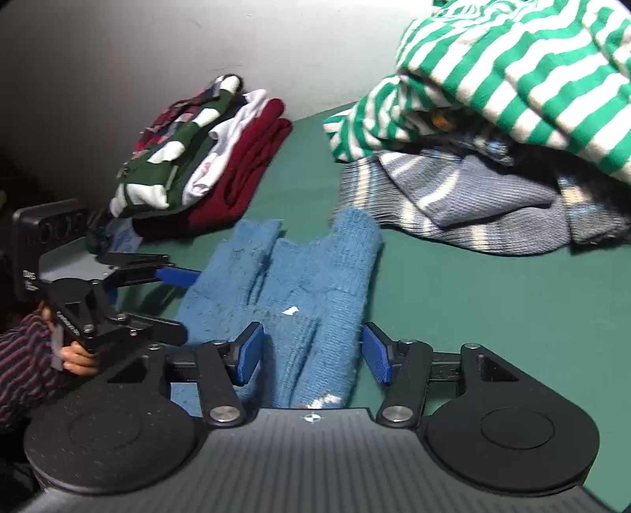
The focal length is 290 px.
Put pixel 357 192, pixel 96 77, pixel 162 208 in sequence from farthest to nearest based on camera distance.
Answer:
pixel 96 77 → pixel 162 208 → pixel 357 192

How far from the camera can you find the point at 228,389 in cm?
6.6

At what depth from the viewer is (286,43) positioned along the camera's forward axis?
1.002ft

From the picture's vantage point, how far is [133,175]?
1.016 feet

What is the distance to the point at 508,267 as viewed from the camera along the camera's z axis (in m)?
0.14

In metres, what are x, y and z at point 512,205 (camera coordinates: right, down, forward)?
(0.116, -0.029, 0.140)

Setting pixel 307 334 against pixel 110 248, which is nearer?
pixel 307 334

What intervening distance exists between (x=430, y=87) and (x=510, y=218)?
9.3 centimetres

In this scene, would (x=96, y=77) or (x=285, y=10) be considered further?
(x=96, y=77)

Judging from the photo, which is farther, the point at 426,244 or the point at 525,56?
the point at 426,244

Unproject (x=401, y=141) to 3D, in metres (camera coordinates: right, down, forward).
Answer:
(0.074, -0.094, 0.223)

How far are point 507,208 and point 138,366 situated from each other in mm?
190

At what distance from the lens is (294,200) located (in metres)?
0.29

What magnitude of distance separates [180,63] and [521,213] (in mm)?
498

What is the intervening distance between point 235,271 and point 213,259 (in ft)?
0.12

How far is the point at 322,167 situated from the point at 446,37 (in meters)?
0.19

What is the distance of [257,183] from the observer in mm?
352

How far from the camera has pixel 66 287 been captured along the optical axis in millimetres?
174

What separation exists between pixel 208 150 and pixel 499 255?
1.022ft

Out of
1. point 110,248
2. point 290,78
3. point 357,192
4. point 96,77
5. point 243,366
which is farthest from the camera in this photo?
point 110,248

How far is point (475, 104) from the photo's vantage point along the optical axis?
130 mm

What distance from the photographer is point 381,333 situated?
0.393ft

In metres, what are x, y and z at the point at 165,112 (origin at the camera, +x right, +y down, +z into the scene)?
(-0.245, -0.238, 0.401)
